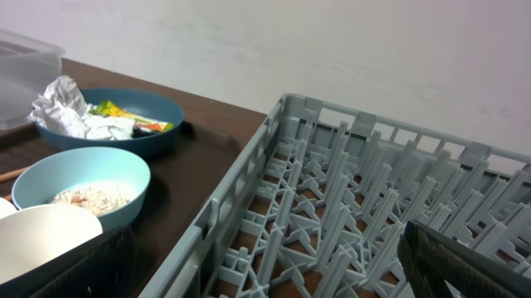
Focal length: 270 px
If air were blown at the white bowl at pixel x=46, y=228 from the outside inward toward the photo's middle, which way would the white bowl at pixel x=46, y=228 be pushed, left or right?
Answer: Right.
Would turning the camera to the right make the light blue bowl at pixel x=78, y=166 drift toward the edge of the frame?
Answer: Yes.
